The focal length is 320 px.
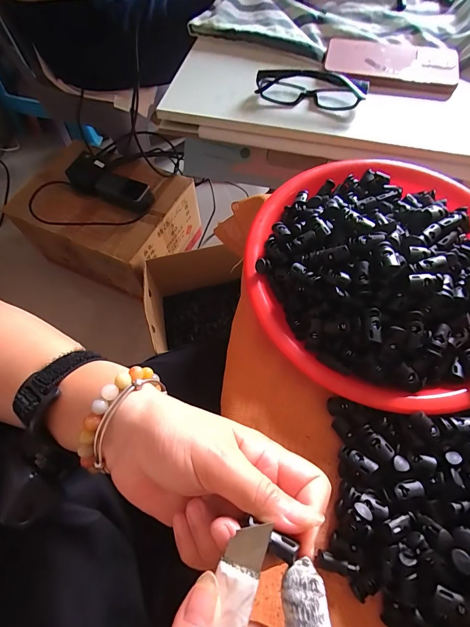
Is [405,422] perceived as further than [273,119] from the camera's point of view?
No

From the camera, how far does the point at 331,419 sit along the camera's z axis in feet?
0.859

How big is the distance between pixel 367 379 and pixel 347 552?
0.388 feet

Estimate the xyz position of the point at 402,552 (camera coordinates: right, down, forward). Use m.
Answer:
(0.107, 0.153, 0.207)

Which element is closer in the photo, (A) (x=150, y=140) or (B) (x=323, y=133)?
(B) (x=323, y=133)

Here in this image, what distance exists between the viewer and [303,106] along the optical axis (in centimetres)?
41.0

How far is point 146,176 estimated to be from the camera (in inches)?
31.61

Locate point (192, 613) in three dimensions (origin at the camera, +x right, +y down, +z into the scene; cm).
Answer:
(-1.8, 12.7, 13.7)

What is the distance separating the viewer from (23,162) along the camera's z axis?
1.117 meters

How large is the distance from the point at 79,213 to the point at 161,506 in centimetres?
76.1

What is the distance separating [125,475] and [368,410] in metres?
0.179

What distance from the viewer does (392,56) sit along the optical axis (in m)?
0.438

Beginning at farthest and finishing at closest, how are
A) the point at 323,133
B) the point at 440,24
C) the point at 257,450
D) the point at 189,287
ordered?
the point at 189,287 → the point at 440,24 → the point at 323,133 → the point at 257,450

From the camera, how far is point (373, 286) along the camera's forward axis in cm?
25.1

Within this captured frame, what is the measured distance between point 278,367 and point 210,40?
0.500 meters

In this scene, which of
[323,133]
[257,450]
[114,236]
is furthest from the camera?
[114,236]

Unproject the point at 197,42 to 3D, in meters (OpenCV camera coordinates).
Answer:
(-0.056, -0.406, 0.487)

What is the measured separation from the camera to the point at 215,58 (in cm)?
46.3

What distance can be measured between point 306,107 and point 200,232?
0.572 metres

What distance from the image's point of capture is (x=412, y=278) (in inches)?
9.75

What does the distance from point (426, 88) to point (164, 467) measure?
20.46 inches

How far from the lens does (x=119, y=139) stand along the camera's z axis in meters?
0.853

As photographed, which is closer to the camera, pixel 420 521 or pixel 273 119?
pixel 420 521
